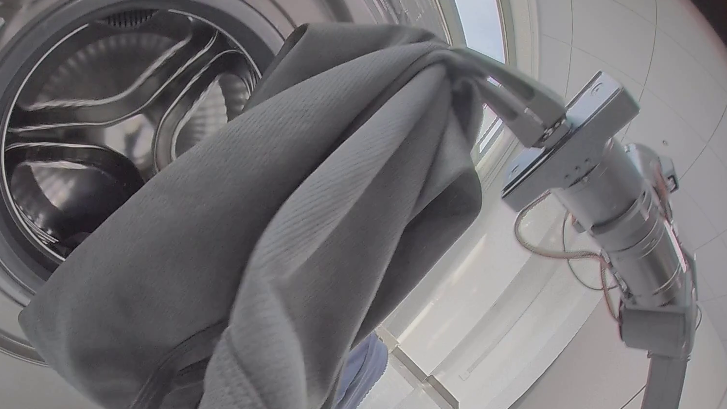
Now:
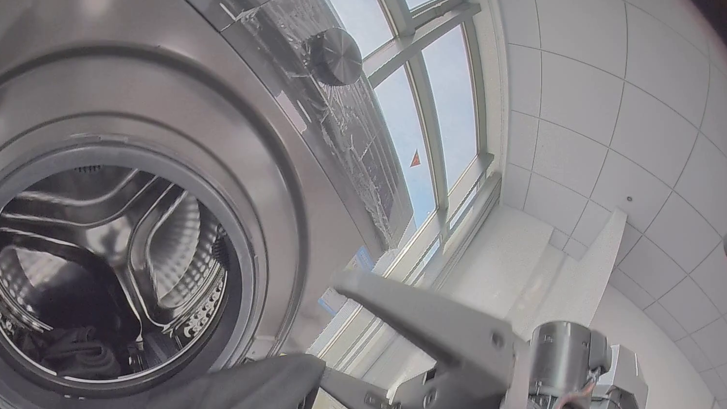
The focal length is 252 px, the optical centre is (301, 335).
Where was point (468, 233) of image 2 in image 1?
[499, 158]
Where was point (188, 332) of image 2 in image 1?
hidden
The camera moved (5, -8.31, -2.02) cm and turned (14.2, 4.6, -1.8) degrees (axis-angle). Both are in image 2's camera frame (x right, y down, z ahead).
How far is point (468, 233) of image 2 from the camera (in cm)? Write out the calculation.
Match in image 1: (499, 158)
Lens distortion: too large to triangulate
Depth ~ 202.9 cm
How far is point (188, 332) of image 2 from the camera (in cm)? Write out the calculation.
Match in image 1: hidden, so can't triangulate
Depth ~ 55.3 cm
